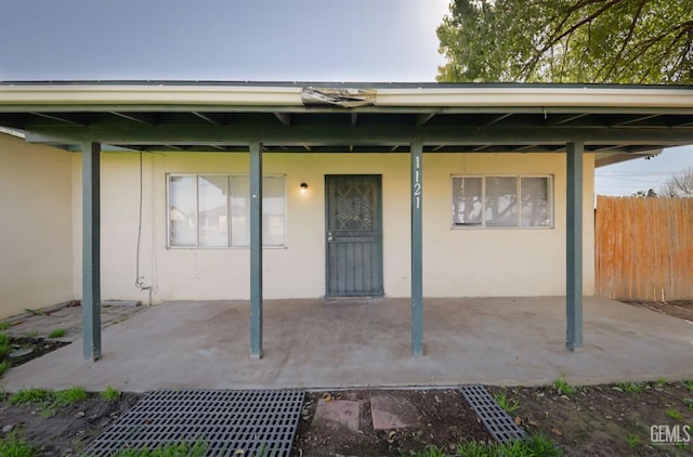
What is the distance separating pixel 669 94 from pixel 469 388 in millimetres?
2974

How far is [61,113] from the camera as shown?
8.30 feet

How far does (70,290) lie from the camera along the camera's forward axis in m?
4.96

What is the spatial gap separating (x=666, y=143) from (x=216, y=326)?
5772mm

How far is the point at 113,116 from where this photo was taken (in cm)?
276

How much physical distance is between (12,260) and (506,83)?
6678 mm

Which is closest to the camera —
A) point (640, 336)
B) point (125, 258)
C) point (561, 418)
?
point (561, 418)

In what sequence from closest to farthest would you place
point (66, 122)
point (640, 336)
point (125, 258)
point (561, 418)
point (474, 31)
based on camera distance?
point (561, 418) < point (66, 122) < point (640, 336) < point (125, 258) < point (474, 31)

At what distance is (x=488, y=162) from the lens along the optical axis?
511 cm

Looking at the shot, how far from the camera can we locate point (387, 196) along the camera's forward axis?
16.6 ft

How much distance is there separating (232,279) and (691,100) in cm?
585

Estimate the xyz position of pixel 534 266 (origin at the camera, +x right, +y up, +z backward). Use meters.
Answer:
(3.34, -0.68, -5.12)

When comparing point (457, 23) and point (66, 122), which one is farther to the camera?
point (457, 23)

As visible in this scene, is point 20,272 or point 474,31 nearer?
point 20,272

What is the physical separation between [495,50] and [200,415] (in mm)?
7707

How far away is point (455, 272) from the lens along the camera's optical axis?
5.10 metres

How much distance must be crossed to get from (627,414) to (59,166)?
772 centimetres

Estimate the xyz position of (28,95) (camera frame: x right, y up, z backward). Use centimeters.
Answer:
(-250, 105, -227)

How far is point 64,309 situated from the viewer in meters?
4.63

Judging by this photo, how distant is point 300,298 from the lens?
5.02 metres

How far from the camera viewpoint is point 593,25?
21.5 feet

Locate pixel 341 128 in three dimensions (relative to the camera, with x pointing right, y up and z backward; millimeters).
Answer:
(-49, 1010, -2906)

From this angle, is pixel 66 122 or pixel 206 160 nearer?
pixel 66 122
